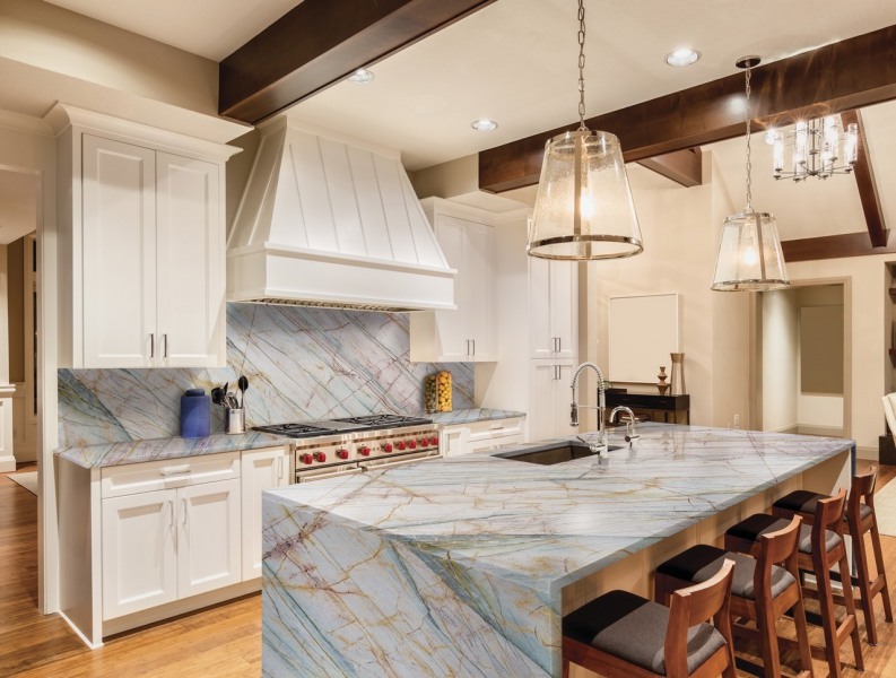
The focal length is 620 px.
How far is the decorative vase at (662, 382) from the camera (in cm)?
743.4
